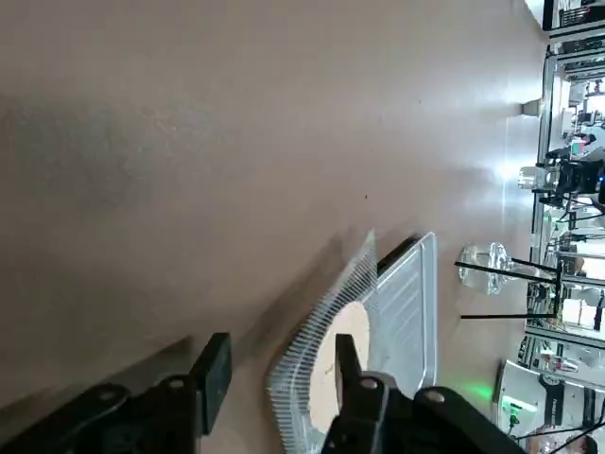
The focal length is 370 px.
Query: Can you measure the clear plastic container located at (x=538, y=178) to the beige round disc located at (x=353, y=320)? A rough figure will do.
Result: Roughly 0.80 meters.
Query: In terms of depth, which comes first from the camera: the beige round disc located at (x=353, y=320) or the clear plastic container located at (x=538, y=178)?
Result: The beige round disc.
